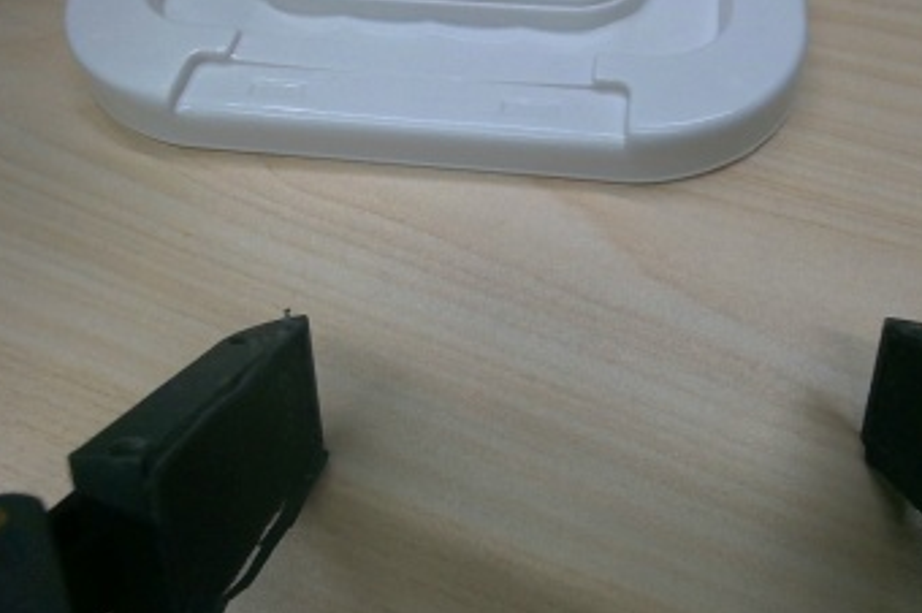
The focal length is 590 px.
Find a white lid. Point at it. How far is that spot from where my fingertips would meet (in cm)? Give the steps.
Where the fingertips would meet: at (582, 335), depth ≈ 11.2 cm
White lid: at (437, 99), depth ≈ 12.0 cm
Forward = object depth - fingertip depth = 12.0 - 11.2 = 0.8 cm
Right of the fingertips ≈ -2.9 cm
Down from the fingertips ≈ -4.8 cm
Distance = √(forward² + right² + down²) = √(0.8² + (-2.9)² + (-4.8)²) = 5.7 cm
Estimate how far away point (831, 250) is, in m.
0.115
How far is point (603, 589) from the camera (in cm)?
8.8
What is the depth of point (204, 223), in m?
0.120
